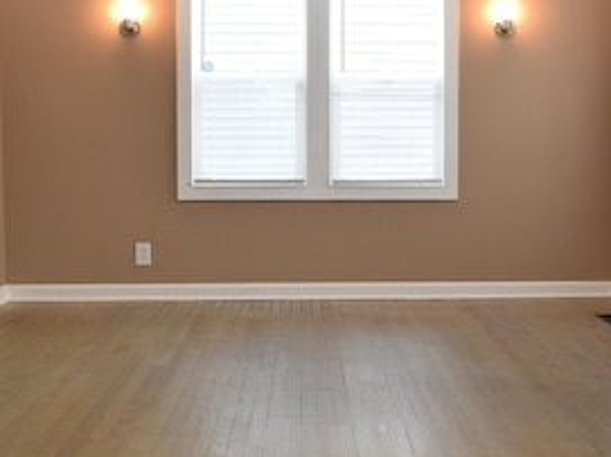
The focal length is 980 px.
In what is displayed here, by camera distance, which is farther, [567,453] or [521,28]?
[521,28]

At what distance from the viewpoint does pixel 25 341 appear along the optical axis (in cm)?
543

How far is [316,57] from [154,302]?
1.97 metres

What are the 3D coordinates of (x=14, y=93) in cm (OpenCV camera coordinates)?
(-194, -91, 664)

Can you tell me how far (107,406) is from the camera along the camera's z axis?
4.06 metres

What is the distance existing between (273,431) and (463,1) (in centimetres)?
389

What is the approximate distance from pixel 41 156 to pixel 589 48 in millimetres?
3790

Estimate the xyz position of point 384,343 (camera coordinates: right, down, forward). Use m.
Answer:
(0.42, 0.61, 5.22)

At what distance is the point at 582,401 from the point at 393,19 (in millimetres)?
3382

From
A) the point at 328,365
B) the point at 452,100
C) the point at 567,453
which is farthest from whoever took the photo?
the point at 452,100

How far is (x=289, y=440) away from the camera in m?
3.55

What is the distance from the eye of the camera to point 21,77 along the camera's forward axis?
663 cm

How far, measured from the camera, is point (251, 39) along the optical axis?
21.6 ft

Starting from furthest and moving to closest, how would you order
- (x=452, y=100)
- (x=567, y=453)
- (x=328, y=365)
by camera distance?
(x=452, y=100) → (x=328, y=365) → (x=567, y=453)

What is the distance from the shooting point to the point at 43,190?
6.68 metres

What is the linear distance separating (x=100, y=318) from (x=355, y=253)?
176 centimetres

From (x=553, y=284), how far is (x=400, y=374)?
100 inches

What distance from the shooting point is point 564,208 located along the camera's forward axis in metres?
6.66

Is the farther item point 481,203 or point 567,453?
point 481,203

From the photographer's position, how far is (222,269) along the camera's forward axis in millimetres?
6726

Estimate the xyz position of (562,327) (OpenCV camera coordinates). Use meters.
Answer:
(1.50, 0.58, 5.62)

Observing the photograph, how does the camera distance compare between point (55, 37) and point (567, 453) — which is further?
point (55, 37)

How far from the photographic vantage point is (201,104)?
661 cm
